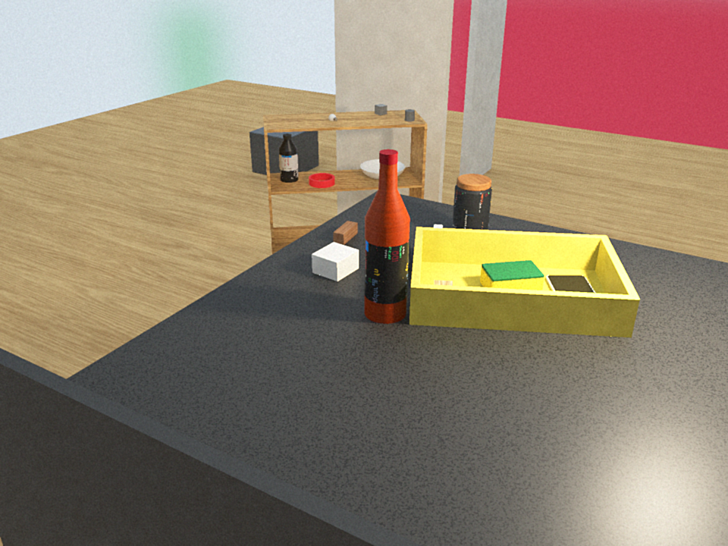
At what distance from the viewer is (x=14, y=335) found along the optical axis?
2720 millimetres

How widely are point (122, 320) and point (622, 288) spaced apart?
7.278 feet

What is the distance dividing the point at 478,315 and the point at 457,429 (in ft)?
0.901

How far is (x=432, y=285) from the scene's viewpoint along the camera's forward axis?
115.8 cm

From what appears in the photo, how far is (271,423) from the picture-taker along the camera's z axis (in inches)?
37.41

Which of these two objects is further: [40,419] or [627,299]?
[627,299]

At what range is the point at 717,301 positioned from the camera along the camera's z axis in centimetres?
126.4

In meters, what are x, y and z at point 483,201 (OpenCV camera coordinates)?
(0.256, -0.154, 1.441)

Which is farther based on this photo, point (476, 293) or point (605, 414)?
point (476, 293)

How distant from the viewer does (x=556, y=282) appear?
4.281ft

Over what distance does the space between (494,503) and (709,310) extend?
26.11 inches

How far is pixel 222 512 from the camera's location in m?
0.657

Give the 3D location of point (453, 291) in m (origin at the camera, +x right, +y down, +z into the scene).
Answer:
(0.152, 0.032, 1.147)

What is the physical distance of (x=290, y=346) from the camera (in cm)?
112.5

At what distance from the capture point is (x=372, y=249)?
113.2cm

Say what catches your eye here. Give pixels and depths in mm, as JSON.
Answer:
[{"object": "sponge", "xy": [512, 275], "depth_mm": 1260}, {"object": "bottle", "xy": [387, 247], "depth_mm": 1120}]

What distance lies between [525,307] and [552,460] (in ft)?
1.057
